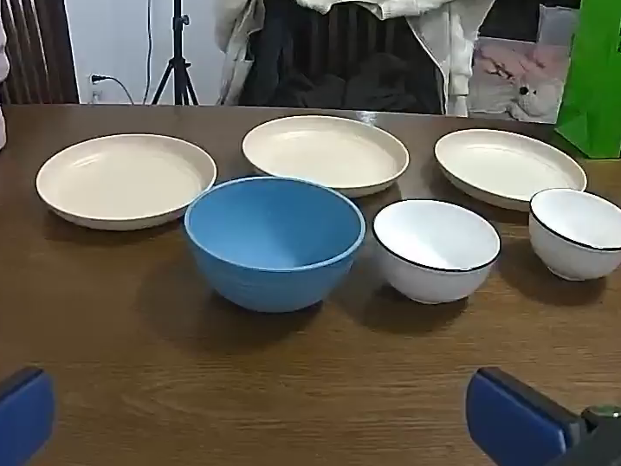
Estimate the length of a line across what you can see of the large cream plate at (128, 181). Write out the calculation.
Actual span ≈ 19.8 cm
Opposite edges: (35, 182), (214, 182)
Apparent span = 214 − 35 = 179 px
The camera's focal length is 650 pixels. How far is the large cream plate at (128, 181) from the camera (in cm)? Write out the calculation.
Depth = focal length × actual span / apparent span = 650 × 19.8 / 179 = 71.9 cm
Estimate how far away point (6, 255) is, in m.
0.597
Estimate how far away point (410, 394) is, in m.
0.466
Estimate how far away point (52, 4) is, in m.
1.278
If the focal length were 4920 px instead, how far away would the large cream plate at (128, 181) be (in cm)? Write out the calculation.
Depth = focal length × actual span / apparent span = 4920 × 19.8 / 179 = 544.2 cm
